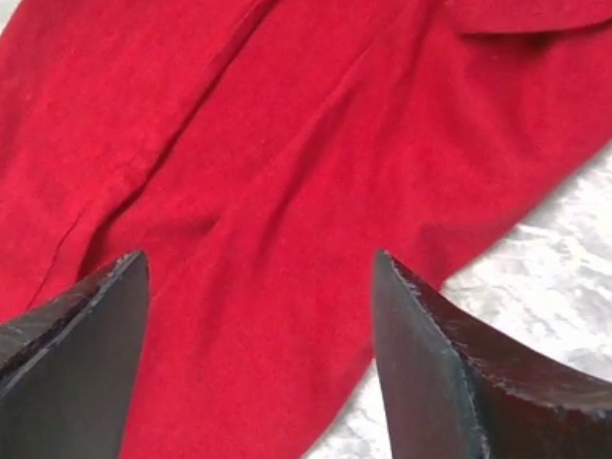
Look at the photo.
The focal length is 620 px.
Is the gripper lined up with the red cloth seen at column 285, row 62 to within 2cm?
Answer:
no
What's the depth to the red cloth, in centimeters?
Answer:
28cm
